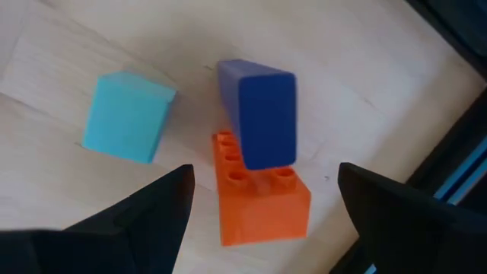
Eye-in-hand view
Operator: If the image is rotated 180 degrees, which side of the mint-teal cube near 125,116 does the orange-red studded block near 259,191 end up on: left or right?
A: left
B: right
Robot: A
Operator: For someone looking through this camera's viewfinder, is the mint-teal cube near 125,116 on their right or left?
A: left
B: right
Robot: A
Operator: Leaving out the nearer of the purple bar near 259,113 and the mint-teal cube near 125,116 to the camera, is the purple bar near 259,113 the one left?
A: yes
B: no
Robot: B
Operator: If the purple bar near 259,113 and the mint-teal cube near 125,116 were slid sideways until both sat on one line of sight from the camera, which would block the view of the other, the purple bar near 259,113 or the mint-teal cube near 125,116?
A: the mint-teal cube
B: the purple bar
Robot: B
